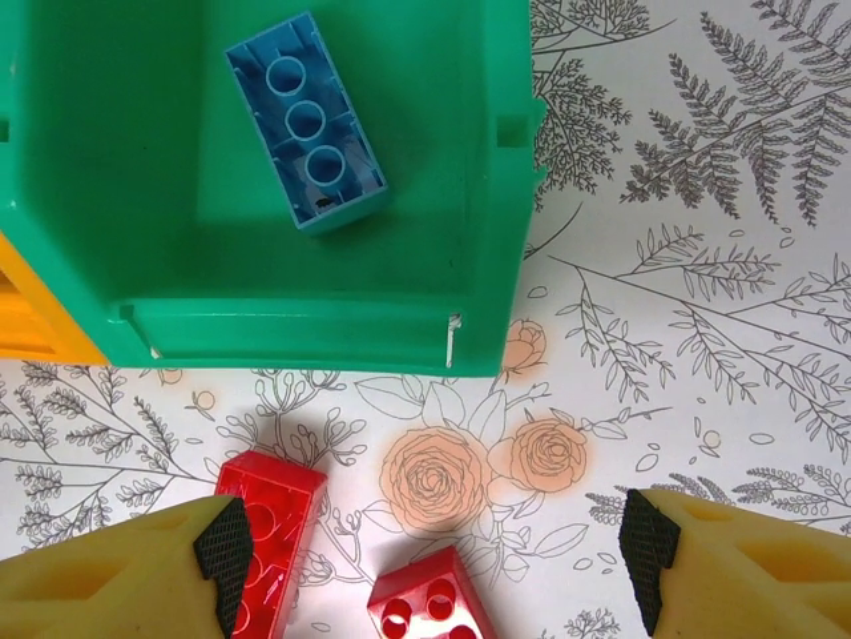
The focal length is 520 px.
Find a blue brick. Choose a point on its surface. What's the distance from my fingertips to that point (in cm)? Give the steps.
Where the fingertips would meet: at (436, 517), depth ≈ 9.3 cm
Blue brick: at (299, 105), depth ≈ 16.3 cm
Ahead = object depth − fingertip depth = 16.3 − 9.3 = 7.0 cm
Right of the fingertips ≈ -4.2 cm
Down from the fingertips ≈ -10.3 cm
Total distance = √(ahead² + right² + down²) = √(7.0² + (-4.2)² + (-10.3)²) = 13.1 cm
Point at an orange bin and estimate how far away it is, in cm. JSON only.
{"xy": [36, 326], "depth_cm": 15.4}
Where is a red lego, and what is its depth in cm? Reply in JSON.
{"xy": [282, 493], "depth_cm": 16.6}
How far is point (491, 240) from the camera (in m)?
0.115
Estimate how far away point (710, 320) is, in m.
0.180
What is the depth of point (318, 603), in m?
0.189
